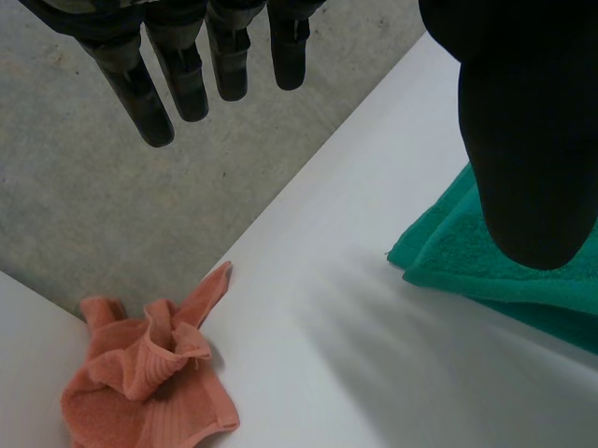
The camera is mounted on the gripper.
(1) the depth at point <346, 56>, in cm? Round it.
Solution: 69 cm, roughly.
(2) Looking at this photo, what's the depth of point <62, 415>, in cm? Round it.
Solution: Estimated at 43 cm.
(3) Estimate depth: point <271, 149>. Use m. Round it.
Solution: Point <271, 149> sits about 0.69 m away.
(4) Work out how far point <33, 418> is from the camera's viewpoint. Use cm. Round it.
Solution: Roughly 40 cm.
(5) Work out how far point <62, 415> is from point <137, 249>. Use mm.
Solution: It comes to 289 mm.
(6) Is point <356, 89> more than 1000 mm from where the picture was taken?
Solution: No
